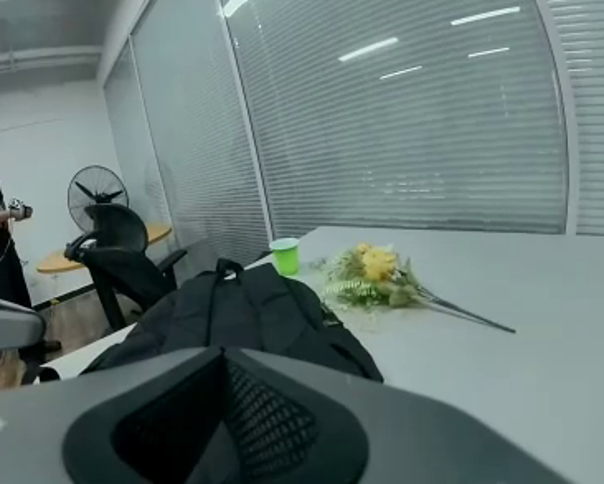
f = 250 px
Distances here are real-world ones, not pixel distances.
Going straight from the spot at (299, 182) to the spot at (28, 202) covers 287.0 cm.
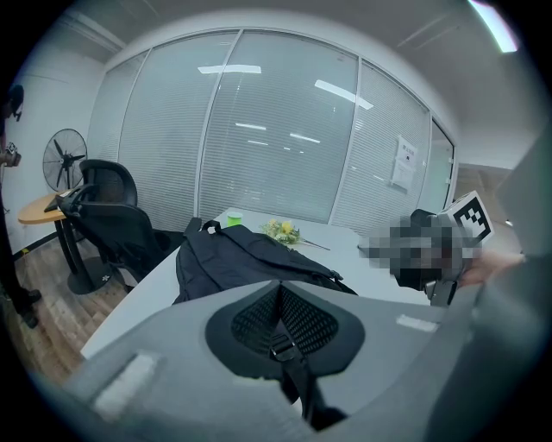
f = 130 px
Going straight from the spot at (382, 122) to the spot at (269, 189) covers 116.8 cm.
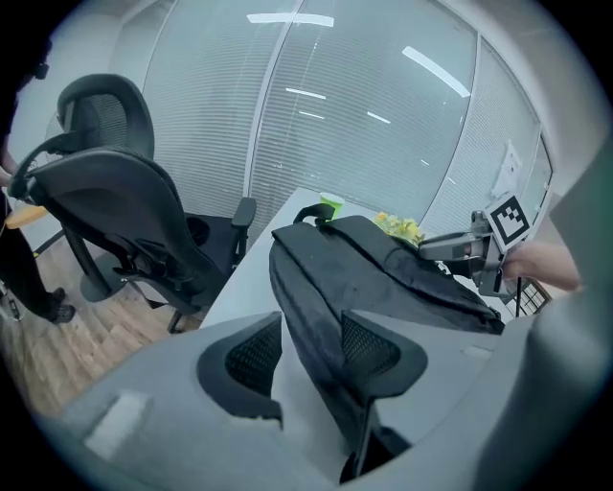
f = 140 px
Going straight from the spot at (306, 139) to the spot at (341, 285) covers 72.5 cm.
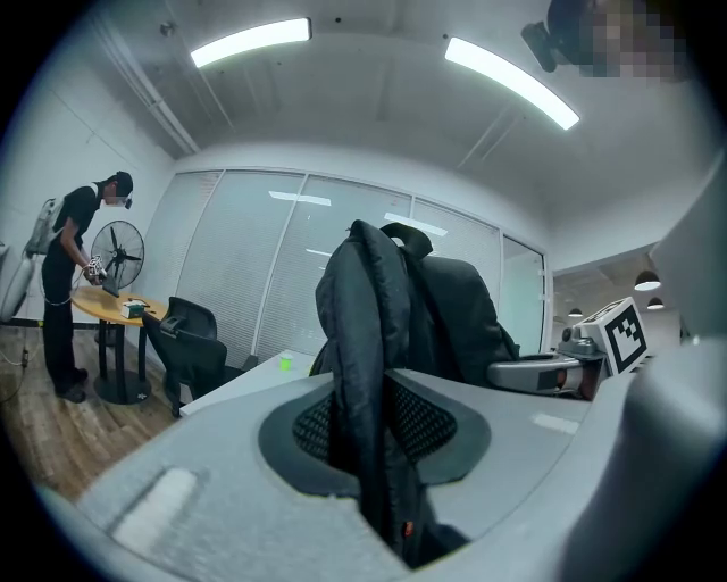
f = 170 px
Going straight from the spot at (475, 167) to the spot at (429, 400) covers 265.6 cm.
